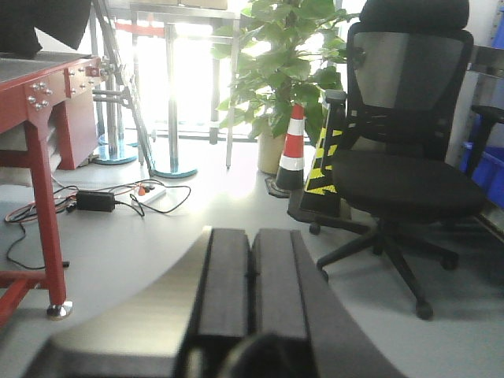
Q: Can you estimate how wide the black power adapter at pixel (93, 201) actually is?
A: 0.10 meters
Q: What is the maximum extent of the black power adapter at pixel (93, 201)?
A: 0.18 meters
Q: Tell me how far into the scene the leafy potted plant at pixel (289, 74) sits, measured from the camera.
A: 1.94 meters
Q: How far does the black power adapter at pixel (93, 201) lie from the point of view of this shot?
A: 1.88 meters
